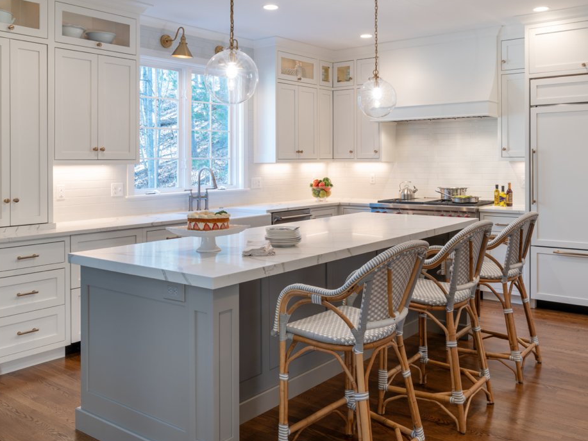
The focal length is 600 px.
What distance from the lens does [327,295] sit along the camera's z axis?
2315mm

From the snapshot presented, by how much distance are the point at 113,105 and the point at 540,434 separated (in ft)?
12.4

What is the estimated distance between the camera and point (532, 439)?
279 cm

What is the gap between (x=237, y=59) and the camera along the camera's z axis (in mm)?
3182

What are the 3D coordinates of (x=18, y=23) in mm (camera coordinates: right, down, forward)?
(-1831, -1310, 4147)

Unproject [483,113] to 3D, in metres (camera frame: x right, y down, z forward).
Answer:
(1.81, -1.02, 5.70)

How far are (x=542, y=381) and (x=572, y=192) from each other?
219cm

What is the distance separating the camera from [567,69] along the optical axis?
201 inches

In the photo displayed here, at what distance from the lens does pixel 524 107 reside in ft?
18.0

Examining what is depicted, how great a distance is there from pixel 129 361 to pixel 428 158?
4.67 metres

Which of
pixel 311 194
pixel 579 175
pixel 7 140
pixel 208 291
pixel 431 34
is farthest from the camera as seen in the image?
pixel 311 194

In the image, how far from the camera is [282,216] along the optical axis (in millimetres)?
5839

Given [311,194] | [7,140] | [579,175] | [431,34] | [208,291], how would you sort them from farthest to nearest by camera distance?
[311,194] → [431,34] → [579,175] → [7,140] → [208,291]

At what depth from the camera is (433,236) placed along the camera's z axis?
4.51 m

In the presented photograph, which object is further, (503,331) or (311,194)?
(311,194)

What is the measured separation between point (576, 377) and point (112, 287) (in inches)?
110

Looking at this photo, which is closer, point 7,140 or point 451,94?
point 7,140

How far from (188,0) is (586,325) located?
417cm

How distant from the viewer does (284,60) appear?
21.0 feet

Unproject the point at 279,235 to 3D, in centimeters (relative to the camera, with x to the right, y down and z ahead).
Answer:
(-7, 8, 307)

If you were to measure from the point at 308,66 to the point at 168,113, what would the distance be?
181 centimetres

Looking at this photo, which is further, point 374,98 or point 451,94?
point 451,94

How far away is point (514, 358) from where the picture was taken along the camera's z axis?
3519 mm
